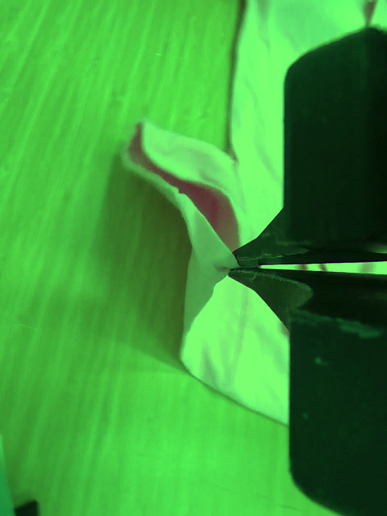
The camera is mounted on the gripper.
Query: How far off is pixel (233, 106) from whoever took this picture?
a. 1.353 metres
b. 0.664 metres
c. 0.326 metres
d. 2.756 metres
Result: c.
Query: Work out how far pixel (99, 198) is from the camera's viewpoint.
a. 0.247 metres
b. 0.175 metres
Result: a.
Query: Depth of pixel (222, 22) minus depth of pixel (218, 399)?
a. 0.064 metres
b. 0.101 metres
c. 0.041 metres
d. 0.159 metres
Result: b.
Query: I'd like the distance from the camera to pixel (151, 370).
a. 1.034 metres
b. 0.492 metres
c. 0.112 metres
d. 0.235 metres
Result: d.
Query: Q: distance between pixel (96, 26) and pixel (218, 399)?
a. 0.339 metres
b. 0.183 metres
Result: a.
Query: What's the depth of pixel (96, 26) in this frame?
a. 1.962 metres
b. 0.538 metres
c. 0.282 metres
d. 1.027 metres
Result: c.
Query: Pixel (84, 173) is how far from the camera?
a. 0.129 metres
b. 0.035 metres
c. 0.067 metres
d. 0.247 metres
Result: d.
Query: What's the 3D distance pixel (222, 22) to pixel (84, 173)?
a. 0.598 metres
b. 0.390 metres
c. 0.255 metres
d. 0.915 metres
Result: c.
